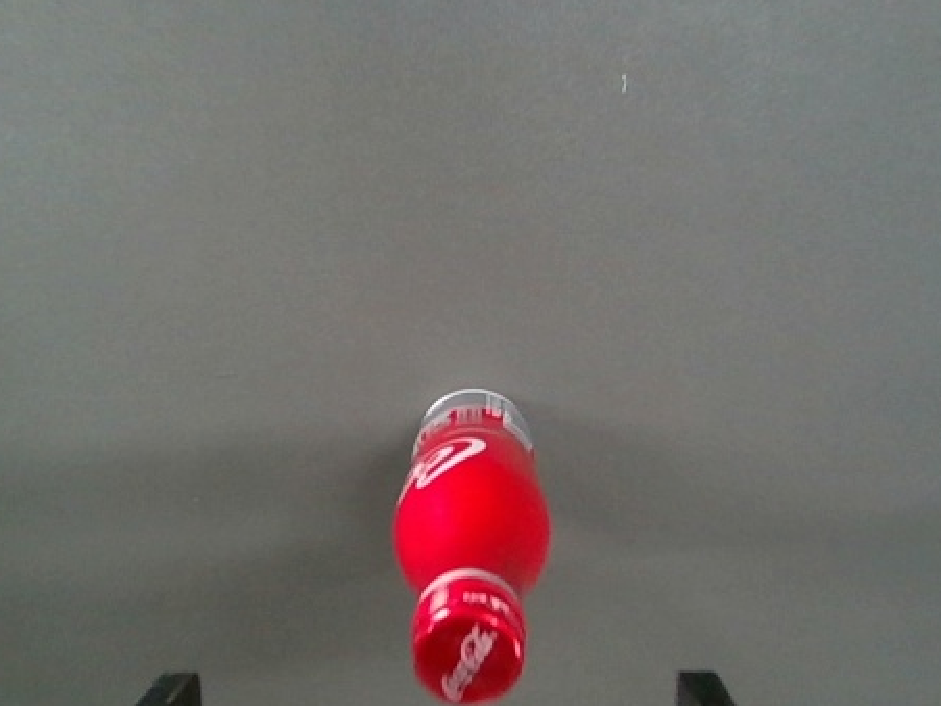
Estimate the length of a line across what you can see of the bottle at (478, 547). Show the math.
True size ≈ 4.4 cm
Edges: (395, 547), (547, 547)
Size in the image = 547 - 395 = 152 px
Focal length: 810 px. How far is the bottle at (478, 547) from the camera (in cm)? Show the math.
Distance = focal length × true size / size in the image = 810 × 4.4 / 152 = 23.4 cm
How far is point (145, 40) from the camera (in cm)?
32.0
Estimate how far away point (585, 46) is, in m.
0.32
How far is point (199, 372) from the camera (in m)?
0.35
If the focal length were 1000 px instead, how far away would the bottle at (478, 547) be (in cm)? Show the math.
Distance = focal length × true size / size in the image = 1000 × 4.4 / 152 = 28.9 cm
